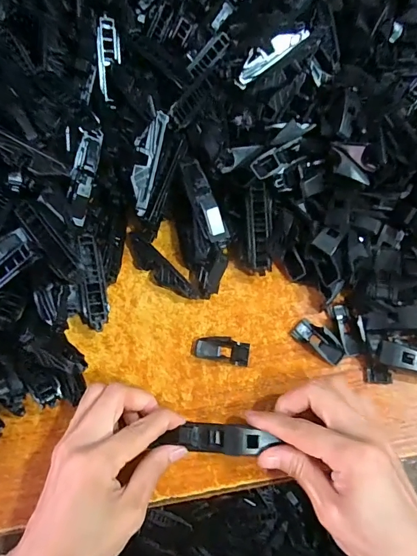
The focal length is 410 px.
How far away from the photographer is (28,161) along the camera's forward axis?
0.314m

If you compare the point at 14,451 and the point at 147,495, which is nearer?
the point at 147,495

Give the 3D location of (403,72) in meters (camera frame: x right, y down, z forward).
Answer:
(0.185, -0.195, 0.387)

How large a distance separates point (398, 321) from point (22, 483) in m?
0.297

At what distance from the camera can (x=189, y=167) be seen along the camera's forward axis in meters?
0.334

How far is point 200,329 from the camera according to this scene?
0.329 m

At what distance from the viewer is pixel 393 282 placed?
308 millimetres

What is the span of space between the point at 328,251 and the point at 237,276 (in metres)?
0.078

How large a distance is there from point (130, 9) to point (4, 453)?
422 millimetres

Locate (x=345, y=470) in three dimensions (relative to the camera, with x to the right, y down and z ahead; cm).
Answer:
(7.7, 10.8, 22.9)

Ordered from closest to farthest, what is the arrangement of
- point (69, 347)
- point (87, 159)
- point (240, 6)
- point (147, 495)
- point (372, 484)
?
point (372, 484), point (147, 495), point (69, 347), point (87, 159), point (240, 6)

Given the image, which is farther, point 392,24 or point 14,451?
point 392,24

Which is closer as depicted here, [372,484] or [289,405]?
[372,484]

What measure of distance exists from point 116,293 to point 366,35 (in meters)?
0.340

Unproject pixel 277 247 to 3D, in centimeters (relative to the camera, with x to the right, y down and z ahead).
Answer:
(5.7, -2.5, 33.2)

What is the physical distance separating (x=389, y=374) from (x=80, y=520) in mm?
230

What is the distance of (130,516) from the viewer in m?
0.243

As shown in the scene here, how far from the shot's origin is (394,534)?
0.222m

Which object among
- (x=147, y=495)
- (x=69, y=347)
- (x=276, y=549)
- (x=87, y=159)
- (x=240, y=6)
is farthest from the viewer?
(x=276, y=549)

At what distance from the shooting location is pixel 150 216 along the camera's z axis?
13.27 inches

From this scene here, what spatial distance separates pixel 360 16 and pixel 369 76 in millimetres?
69

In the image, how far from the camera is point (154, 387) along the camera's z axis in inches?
12.26

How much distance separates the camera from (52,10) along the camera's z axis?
0.405m
